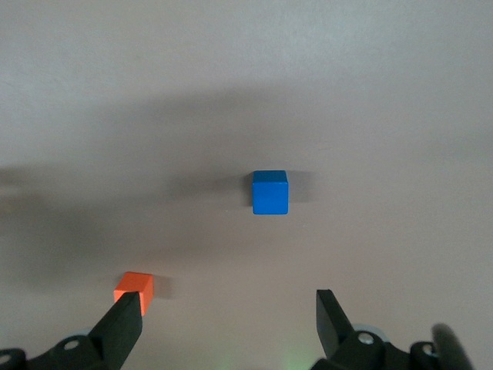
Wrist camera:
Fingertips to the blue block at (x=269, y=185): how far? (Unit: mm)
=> approx 256 millimetres
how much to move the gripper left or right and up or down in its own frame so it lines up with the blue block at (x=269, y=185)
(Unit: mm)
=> 43 millimetres right; 32 millimetres up.
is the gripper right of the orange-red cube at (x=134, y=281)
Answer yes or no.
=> Yes
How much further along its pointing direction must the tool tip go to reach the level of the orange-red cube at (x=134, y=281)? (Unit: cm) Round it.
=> 34 centimetres forward.
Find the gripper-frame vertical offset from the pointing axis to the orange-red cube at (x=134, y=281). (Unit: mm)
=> 145 millimetres down.
